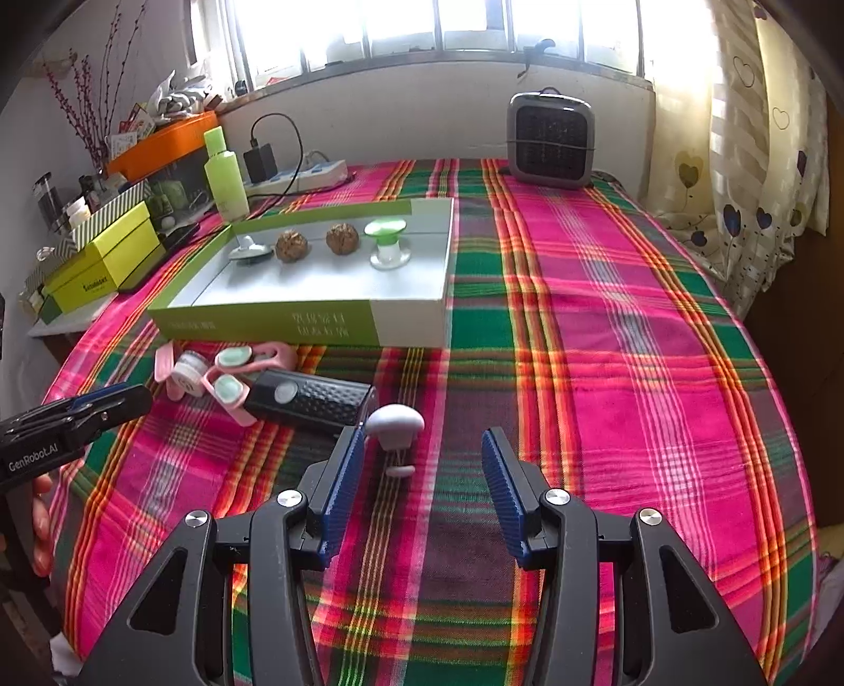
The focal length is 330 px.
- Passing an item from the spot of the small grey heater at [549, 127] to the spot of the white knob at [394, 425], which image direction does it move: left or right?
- Left
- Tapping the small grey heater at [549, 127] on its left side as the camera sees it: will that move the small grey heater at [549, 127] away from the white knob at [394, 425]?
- Yes
